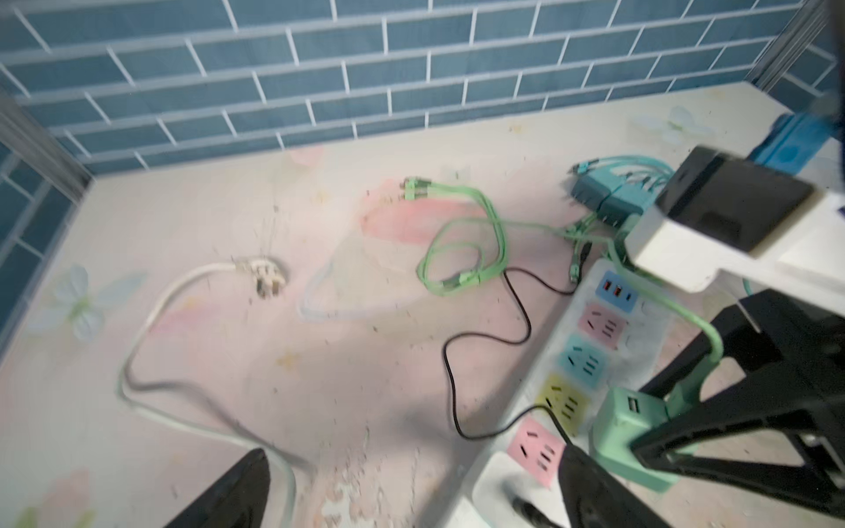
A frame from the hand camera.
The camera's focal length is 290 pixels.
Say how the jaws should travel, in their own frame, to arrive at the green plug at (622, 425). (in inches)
4.7 in right, 1.9 in down, 2.0 in forward
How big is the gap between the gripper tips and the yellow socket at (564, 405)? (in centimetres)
~19.3 cm
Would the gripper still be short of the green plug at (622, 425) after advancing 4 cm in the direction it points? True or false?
True
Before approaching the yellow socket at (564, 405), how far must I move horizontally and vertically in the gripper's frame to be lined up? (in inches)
4.9 in right, 3.8 in down
